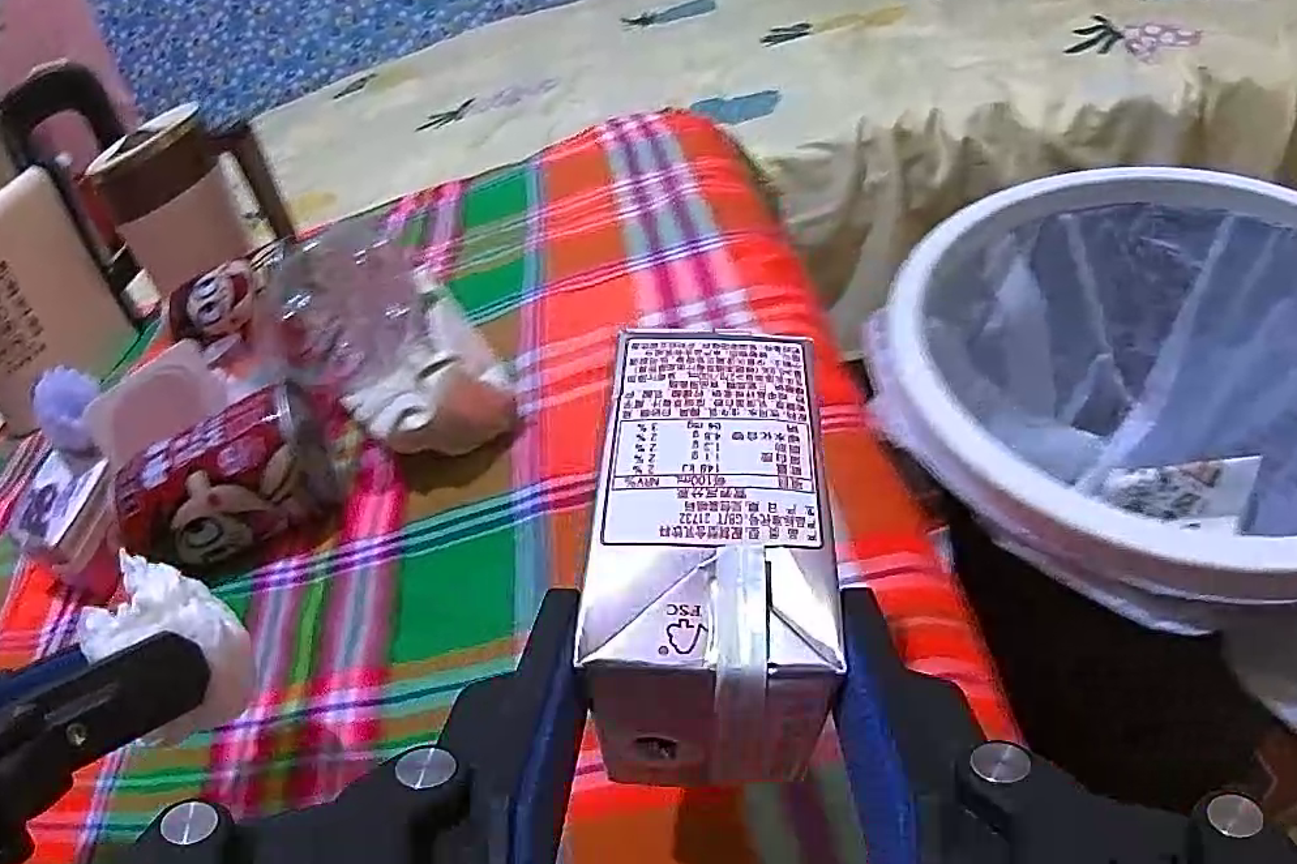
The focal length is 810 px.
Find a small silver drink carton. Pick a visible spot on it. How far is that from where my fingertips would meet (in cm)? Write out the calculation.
Where the fingertips would meet: at (702, 637), depth ≈ 12.9 cm
Small silver drink carton: at (709, 624), depth ≈ 10.3 cm
Ahead = object depth - fingertip depth = 10.3 - 12.9 = -2.6 cm
Right of the fingertips ≈ 0.1 cm
Down from the fingertips ≈ -0.9 cm
Total distance = √(ahead² + right² + down²) = √((-2.6)² + 0.1² + (-0.9)²) = 2.8 cm
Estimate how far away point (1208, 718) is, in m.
0.24
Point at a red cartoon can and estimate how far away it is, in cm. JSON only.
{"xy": [215, 488], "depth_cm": 24.3}
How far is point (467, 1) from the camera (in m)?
1.34
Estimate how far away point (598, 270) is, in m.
0.37
